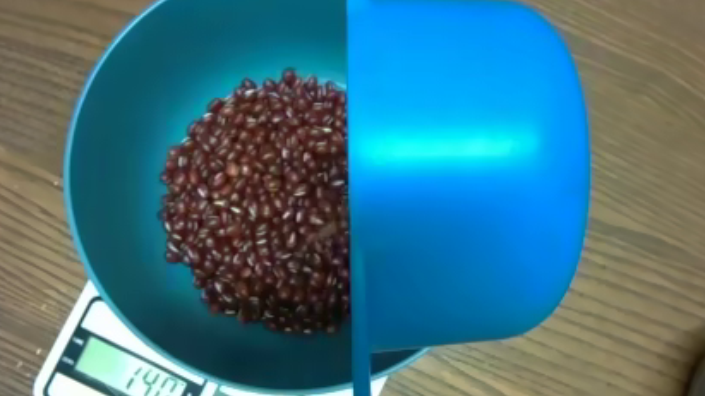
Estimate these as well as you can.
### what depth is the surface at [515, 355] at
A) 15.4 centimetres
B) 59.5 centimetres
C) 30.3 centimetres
C

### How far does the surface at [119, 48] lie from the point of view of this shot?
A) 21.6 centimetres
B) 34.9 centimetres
A

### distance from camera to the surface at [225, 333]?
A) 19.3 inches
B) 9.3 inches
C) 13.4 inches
B

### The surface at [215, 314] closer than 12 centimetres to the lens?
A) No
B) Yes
A

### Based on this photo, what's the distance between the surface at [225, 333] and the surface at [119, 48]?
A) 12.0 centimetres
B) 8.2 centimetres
A

